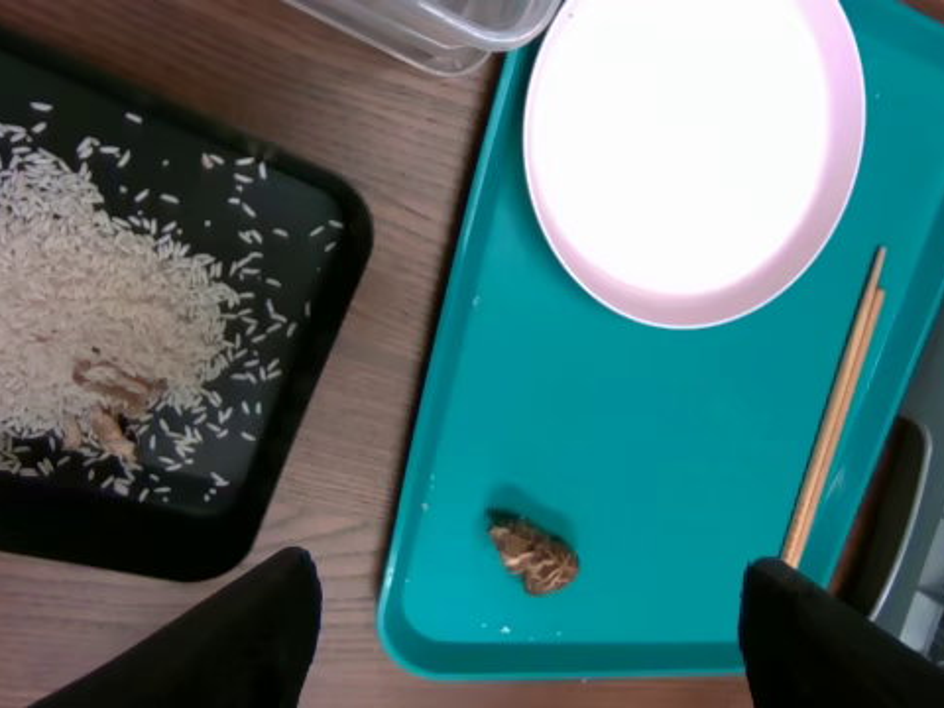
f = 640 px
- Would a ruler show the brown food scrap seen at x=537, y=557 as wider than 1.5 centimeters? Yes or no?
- yes
